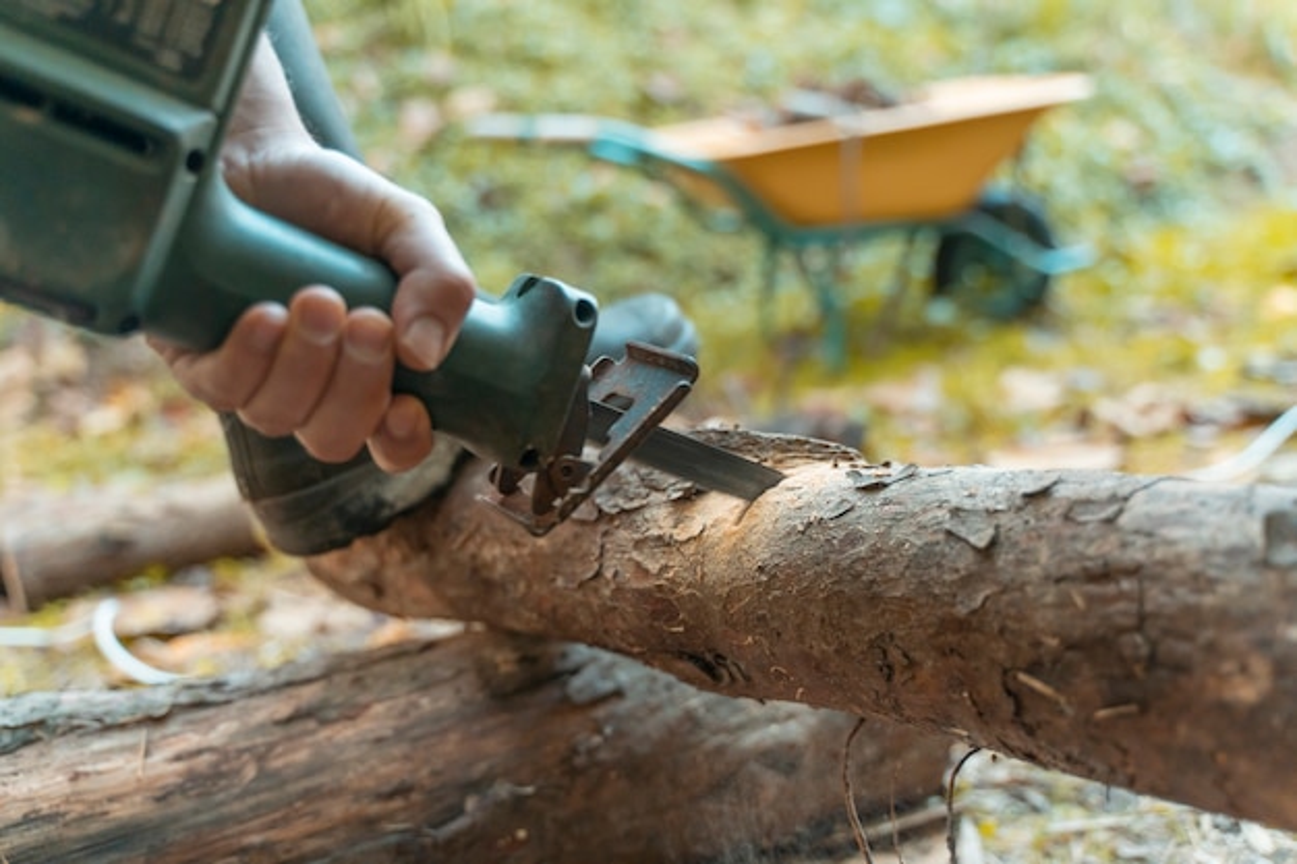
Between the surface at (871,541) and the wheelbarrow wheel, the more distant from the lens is the wheelbarrow wheel.
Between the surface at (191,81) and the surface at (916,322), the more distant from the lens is the surface at (916,322).
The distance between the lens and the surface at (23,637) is 3.02 m.
